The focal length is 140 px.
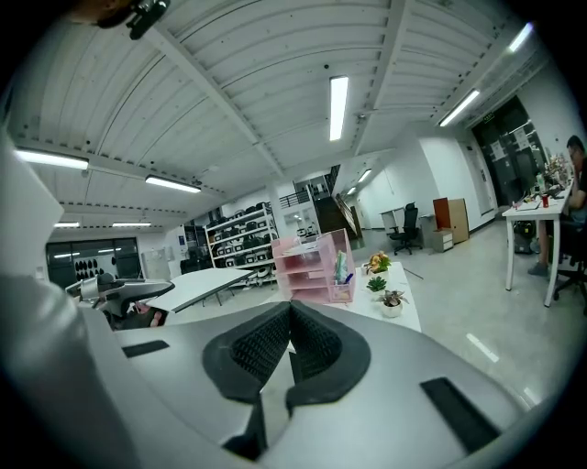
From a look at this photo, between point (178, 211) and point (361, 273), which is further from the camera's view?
point (178, 211)

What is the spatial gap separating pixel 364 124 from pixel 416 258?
8.934 ft

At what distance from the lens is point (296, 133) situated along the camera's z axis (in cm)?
225.9

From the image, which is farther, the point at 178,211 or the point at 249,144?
the point at 178,211

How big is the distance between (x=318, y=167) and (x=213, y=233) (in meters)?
3.593

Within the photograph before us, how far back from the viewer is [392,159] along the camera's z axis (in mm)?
3148

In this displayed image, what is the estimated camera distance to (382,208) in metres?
4.370

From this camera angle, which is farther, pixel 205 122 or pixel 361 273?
pixel 205 122

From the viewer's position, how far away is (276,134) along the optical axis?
7.072 ft

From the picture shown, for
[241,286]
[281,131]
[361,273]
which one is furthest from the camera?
[241,286]

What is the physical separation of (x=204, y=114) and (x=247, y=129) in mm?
620

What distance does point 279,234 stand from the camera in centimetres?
366.2

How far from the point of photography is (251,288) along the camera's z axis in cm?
335.9

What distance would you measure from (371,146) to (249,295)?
4.754 metres

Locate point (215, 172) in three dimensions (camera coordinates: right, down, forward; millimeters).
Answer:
(-1738, -1352, 2787)

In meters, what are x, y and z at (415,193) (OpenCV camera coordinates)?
(3.033, -0.935, 2.656)

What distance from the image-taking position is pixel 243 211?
3.596 meters

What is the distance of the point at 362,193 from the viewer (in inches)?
221.98

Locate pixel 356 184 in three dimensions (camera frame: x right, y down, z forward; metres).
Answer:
(2.406, -1.766, 4.739)

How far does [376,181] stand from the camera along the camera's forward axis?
432.0cm

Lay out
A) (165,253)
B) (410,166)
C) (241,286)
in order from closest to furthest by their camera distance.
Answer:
(410,166) < (241,286) < (165,253)

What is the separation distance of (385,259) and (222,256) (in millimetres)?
3997

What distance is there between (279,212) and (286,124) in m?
2.140
